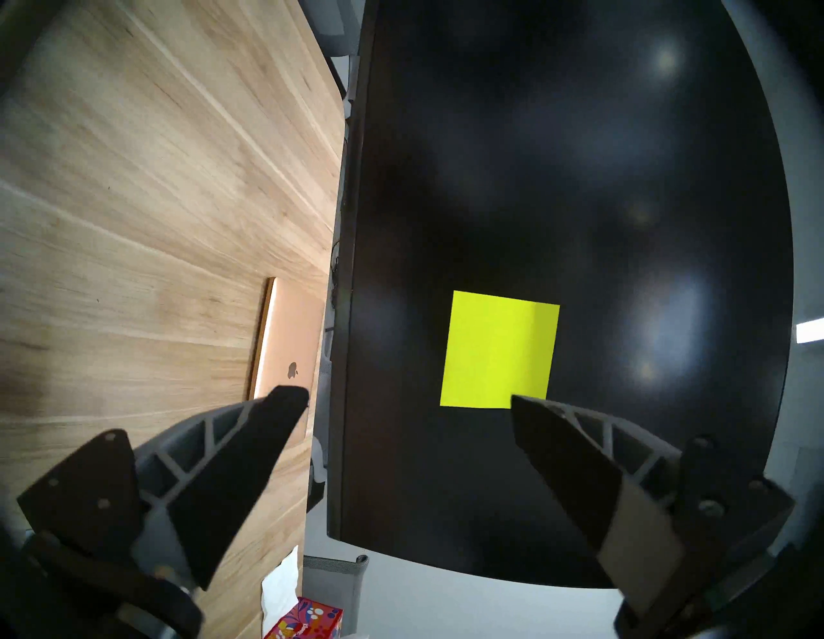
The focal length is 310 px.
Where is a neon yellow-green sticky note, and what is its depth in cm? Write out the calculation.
Location: (500, 350)
Opposite edges: (492, 408), (506, 298)
Size in pixels = sqrt((506 - 492)^2 + (408 - 298)^2) = 111 px
Actual size: about 7.7 cm
Depth = focal length * actual size / size in pixels = 310 * 7.7 / 111 = 21.5 cm
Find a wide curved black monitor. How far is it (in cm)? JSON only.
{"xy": [578, 177], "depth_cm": 20.6}
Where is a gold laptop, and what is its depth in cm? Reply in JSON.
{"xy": [289, 353], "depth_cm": 55.6}
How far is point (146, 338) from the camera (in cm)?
29.1
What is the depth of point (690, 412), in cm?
18.4
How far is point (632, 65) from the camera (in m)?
0.19
